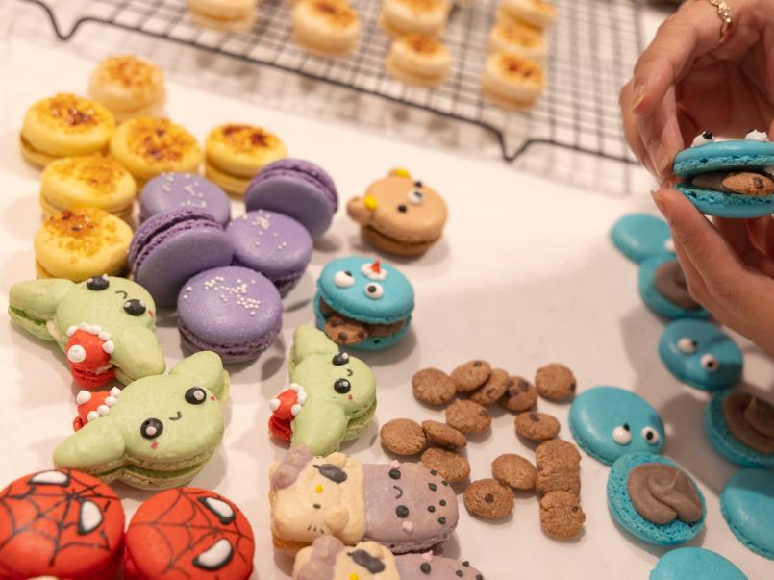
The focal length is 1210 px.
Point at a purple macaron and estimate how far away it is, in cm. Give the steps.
Position in the image: (230, 314)
Edges: (178, 306), (280, 319)
Size in pixels = √((280 - 178)² + (319 - 306)²) = 103 px
Real size ≈ 4.4 cm
Distance from the camera = focal length · real size / size in pixels = 1210 · 4.4 / 103 = 51.7 cm
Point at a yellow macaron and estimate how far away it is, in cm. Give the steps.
Position in the image: (82, 245)
Edges: (35, 252), (132, 238)
Size in pixels = √((132 - 35)² + (252 - 238)²) = 98 px
Real size ≈ 4.3 cm
Distance from the camera = focal length · real size / size in pixels = 1210 · 4.3 / 98 = 53.1 cm
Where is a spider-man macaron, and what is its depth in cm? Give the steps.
Position in the image: (188, 538)
Edges: (126, 538), (252, 539)
Size in pixels = √((252 - 126)² + (539 - 538)²) = 126 px
Real size ≈ 4.5 cm
Distance from the camera = focal length · real size / size in pixels = 1210 · 4.5 / 126 = 43.2 cm
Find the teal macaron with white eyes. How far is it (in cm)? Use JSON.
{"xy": [733, 175], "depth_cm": 48.1}
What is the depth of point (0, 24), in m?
0.661
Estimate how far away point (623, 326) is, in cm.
61.2
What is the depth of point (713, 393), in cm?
58.8
